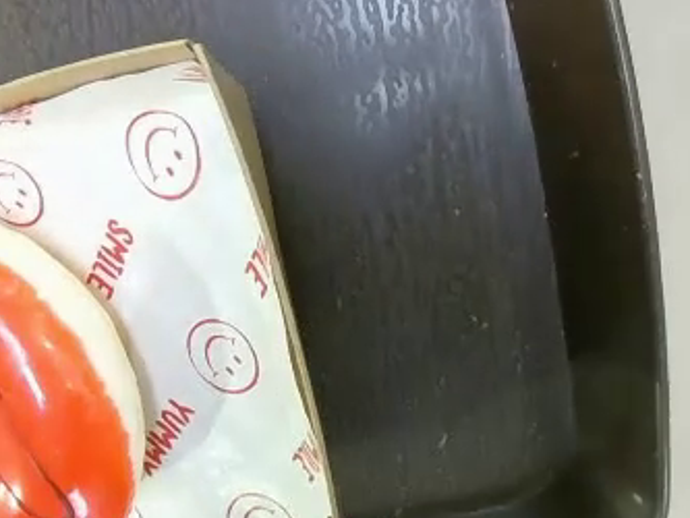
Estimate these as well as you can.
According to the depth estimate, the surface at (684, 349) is 426mm from the camera.
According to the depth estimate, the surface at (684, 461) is 449mm from the camera.
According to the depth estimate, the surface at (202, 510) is 181mm from the camera.
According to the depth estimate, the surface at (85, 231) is 160mm from the camera.
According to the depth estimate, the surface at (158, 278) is 162mm from the camera.
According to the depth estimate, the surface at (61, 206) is 160mm from the camera.
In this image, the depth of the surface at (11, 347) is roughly 139mm.
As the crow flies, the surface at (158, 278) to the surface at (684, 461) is 411mm.
